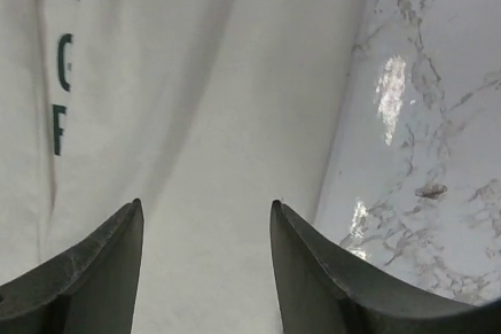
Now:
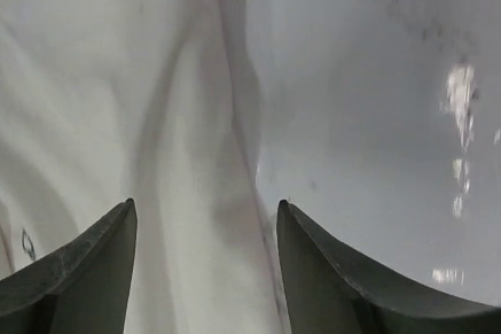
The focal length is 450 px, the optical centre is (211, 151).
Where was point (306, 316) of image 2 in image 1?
on the gripper
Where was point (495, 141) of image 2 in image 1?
out of view
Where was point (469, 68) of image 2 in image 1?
out of view
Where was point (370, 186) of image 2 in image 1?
out of view
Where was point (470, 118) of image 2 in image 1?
out of view
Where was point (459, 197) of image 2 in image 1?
out of view
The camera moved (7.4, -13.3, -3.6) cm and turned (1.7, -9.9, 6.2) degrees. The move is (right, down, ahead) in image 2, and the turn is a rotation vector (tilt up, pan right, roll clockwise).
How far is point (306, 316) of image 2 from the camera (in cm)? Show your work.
In image 1: it moves with the camera, so can't triangulate
Estimated depth ≈ 10.7 cm
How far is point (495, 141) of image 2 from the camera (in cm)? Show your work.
In image 1: out of view, so can't triangulate
Estimated depth ≈ 15.2 cm
